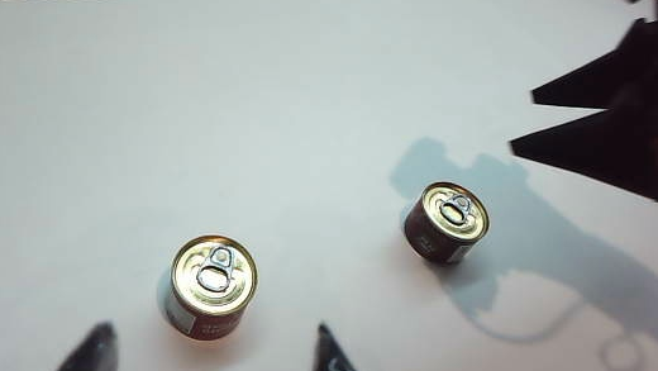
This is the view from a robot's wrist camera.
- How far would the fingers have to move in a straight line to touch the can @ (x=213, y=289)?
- 263 mm away.
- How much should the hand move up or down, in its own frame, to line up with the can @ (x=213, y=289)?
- Move 181 mm down.
